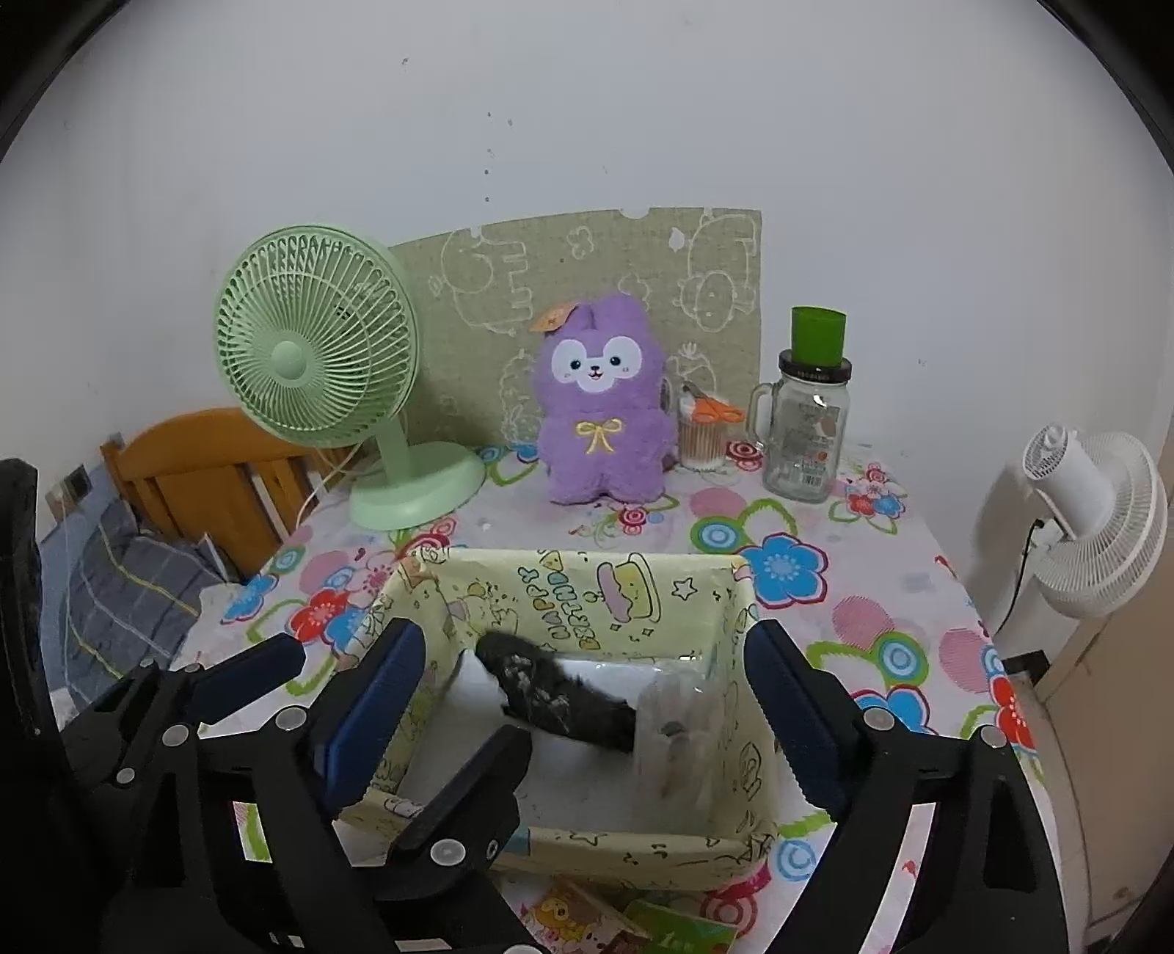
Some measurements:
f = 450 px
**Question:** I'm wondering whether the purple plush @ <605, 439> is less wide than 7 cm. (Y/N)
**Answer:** N.

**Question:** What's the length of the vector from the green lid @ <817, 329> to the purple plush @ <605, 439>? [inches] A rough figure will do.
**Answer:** 9 in.

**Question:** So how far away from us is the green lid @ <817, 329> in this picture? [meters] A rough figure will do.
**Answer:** 0.34 m.

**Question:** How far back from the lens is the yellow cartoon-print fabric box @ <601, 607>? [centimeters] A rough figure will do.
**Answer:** 25 cm.

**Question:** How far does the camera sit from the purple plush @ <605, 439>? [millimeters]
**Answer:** 424 mm.

